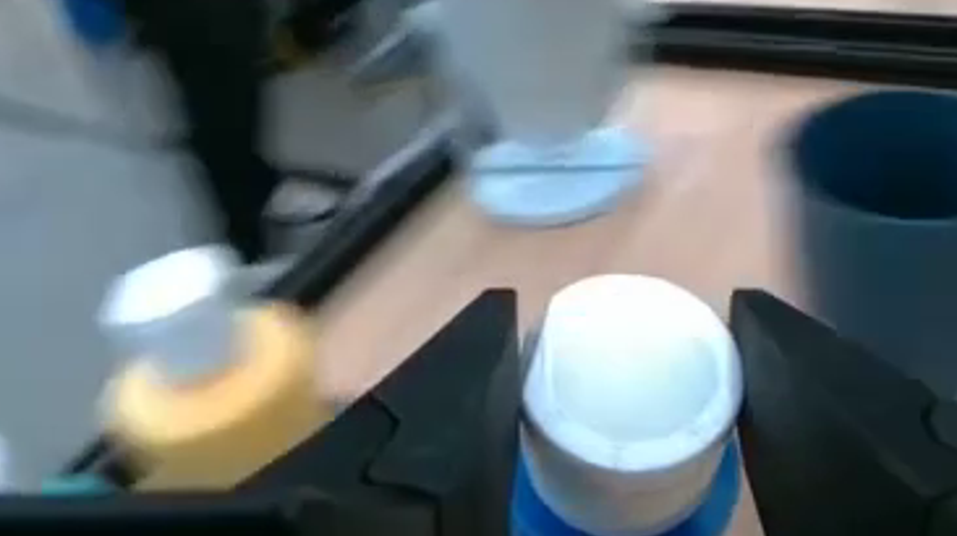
[request] How much is the distance from the yellow bottle at (210, 398) to the white cap at (634, 367)? Use inches.
[reply] 5.7
[request] will need to grip the white cap at (634, 367), how wide is it
Use inches.
[reply] 0.9
[request] Estimate how far from the lens the yellow bottle at (210, 398) is. Use inches.
[reply] 8.1
